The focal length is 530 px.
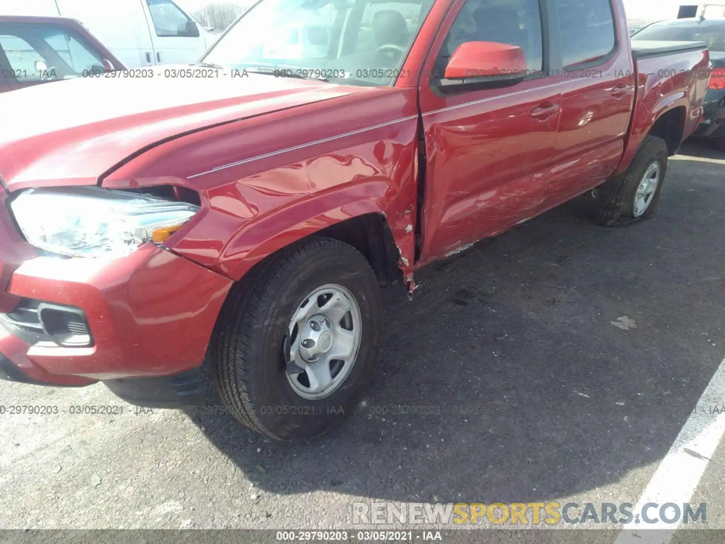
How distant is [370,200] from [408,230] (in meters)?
0.34

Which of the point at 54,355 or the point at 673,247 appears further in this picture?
the point at 673,247

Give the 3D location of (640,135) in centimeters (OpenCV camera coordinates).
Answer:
(217, -107, 412)

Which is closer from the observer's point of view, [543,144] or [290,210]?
[290,210]

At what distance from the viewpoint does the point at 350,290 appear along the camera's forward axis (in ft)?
7.40

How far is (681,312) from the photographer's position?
3312 mm

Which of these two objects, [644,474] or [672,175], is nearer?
[644,474]

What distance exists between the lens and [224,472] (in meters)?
2.18

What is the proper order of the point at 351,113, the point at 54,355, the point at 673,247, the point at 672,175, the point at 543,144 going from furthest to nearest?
the point at 672,175
the point at 673,247
the point at 543,144
the point at 351,113
the point at 54,355

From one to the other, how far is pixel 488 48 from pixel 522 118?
0.64 meters

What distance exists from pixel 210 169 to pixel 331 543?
136 cm

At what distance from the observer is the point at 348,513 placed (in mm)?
2004

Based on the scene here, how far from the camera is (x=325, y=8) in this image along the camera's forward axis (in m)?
2.83

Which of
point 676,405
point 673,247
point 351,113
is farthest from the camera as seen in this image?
point 673,247

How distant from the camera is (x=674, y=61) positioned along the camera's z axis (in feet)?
14.0

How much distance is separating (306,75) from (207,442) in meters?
1.76

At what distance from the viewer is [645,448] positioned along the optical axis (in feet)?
7.43

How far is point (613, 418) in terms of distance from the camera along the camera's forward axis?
7.97 ft

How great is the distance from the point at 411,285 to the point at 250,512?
123 cm

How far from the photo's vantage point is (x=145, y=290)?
160 centimetres

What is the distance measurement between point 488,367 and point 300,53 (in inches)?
75.2

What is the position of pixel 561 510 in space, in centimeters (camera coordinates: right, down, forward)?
(75, 90, 199)

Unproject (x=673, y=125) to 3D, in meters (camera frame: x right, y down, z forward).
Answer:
(2.81, -1.33, 4.79)
